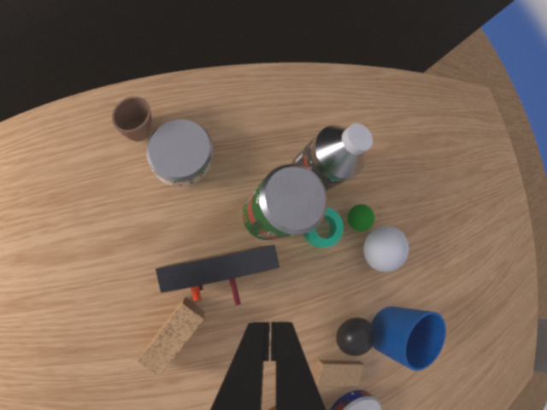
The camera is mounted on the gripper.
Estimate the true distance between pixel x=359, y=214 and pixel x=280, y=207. Approx. 0.162 m.
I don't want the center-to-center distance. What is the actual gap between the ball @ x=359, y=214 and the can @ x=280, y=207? Approx. 0.082 m.
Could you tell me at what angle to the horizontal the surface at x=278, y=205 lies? Approx. 0°.
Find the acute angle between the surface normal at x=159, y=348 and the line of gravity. Approx. 0°.
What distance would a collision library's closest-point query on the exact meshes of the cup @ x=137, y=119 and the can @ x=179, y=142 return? Approx. 0.009 m.
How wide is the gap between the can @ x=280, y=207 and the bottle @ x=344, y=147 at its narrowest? Approx. 0.026 m.
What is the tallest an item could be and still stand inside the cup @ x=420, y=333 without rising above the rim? Approx. 0.086 m.
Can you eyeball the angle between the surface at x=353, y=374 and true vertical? Approx. 90°.
